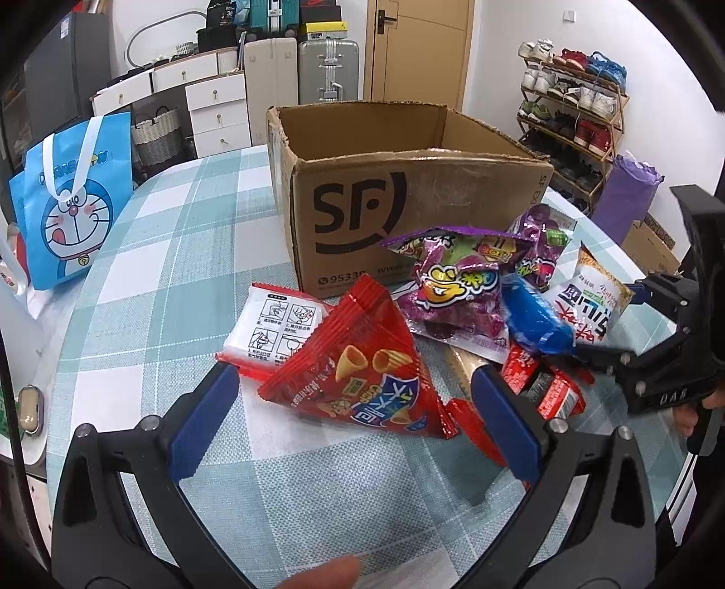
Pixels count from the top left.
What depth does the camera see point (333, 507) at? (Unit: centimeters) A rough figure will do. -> 13 centimeters.
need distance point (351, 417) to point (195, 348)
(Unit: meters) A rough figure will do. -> 0.14 meters.
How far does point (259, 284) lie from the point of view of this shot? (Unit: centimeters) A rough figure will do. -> 22 centimeters.
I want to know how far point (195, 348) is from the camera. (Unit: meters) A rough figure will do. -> 0.20 meters.
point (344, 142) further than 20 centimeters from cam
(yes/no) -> Yes.
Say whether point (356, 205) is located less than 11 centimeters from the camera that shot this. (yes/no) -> No.
